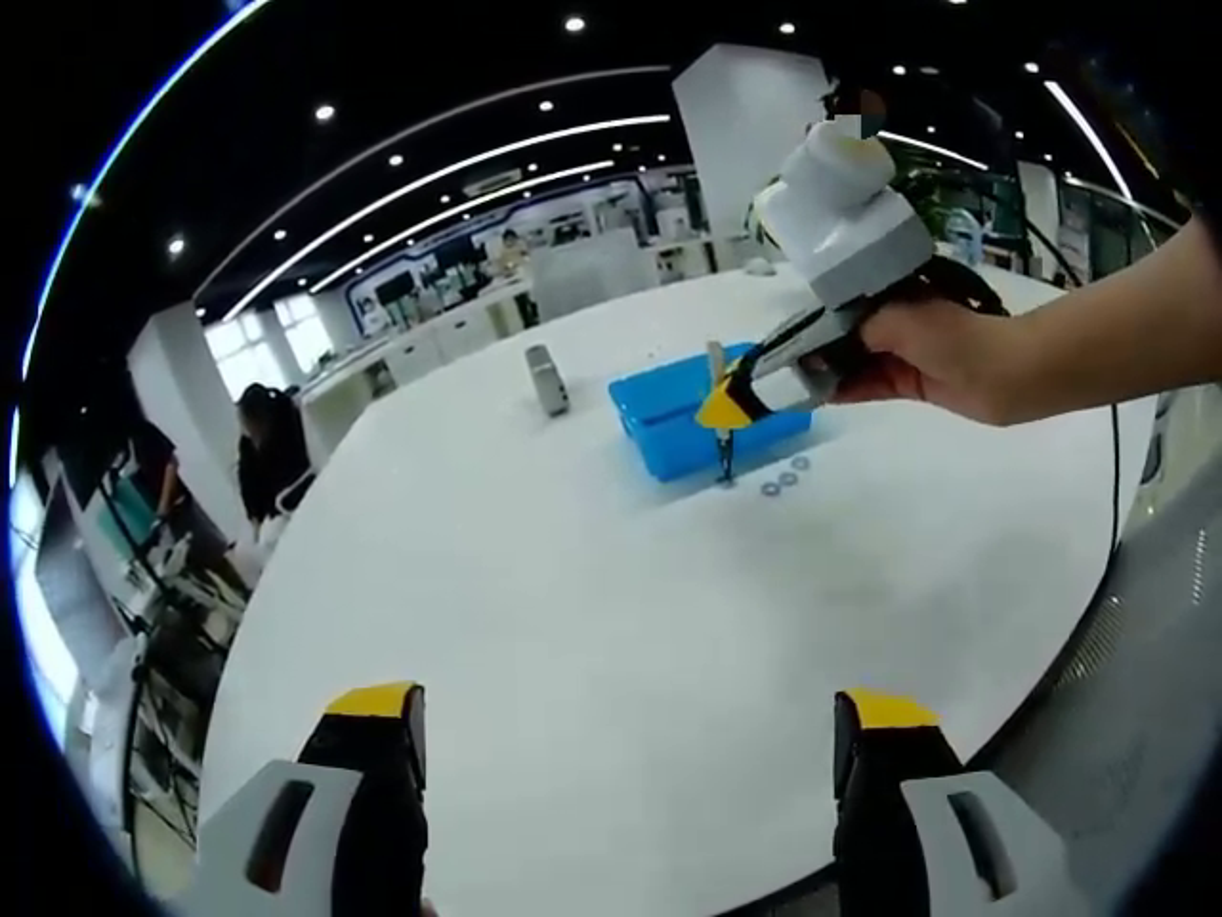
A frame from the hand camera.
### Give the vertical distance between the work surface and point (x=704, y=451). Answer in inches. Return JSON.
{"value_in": 0.7}

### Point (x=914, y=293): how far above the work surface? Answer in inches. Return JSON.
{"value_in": 6.3}

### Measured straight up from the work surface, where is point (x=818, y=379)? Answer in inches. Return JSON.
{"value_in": 4.3}

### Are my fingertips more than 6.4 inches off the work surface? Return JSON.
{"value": false}

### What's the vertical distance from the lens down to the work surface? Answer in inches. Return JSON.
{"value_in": 8.0}

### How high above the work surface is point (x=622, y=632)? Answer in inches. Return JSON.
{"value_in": 0.0}

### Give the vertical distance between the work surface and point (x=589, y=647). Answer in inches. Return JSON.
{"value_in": 0.0}

